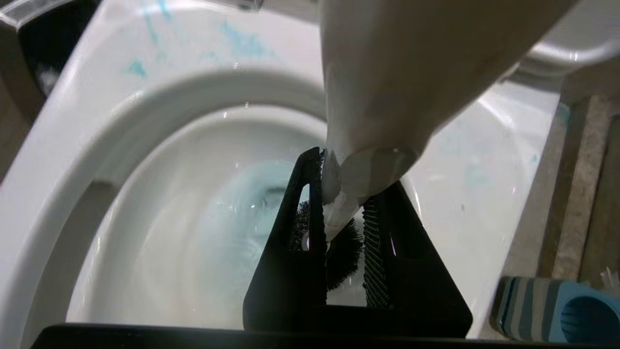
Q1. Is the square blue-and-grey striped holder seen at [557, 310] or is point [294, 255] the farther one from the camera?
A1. The square blue-and-grey striped holder seen at [557, 310]

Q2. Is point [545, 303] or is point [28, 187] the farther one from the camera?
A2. Point [545, 303]

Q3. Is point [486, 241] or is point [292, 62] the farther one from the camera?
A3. Point [292, 62]

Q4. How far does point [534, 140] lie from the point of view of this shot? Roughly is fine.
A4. Roughly 237 millimeters

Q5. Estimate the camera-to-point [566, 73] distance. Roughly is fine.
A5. Roughly 220 millimeters

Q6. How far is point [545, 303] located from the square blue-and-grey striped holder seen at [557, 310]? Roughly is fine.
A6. Roughly 21 millimeters

